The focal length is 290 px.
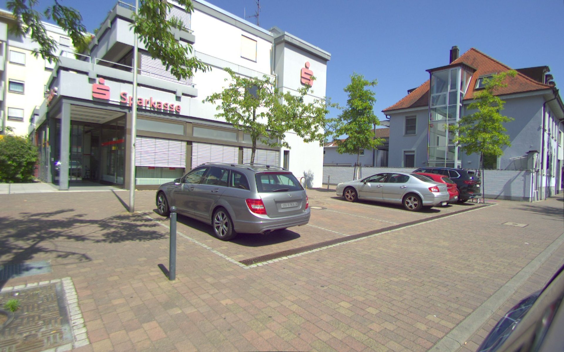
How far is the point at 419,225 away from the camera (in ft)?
26.6

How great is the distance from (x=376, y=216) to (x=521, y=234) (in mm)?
3583

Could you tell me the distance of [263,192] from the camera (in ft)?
17.1

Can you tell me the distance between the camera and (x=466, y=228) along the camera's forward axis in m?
7.79

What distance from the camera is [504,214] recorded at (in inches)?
436

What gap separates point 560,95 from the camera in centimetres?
2092

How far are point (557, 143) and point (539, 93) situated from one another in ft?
27.7

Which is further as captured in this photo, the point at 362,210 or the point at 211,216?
the point at 362,210

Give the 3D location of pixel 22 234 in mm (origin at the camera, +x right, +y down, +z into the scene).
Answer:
(-4618, 1077, 5263)

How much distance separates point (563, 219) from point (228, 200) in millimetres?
12185

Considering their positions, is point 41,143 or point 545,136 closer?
point 41,143

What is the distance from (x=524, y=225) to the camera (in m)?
8.59

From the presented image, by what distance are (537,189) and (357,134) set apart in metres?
13.3

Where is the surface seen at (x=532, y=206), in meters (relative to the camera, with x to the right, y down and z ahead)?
(12.89, 1.66, 14.79)

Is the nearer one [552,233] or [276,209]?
[276,209]

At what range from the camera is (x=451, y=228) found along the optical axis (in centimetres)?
783

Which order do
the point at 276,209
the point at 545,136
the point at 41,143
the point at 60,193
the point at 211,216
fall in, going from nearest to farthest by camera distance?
the point at 276,209 → the point at 211,216 → the point at 60,193 → the point at 41,143 → the point at 545,136

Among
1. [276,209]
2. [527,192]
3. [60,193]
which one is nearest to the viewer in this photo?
[276,209]

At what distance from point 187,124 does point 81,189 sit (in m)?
5.27

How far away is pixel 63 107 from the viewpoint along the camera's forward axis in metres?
11.0

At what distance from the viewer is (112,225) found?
6.28m

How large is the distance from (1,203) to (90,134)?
11089mm

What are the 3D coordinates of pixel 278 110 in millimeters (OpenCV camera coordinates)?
(9, -2010, 9757)
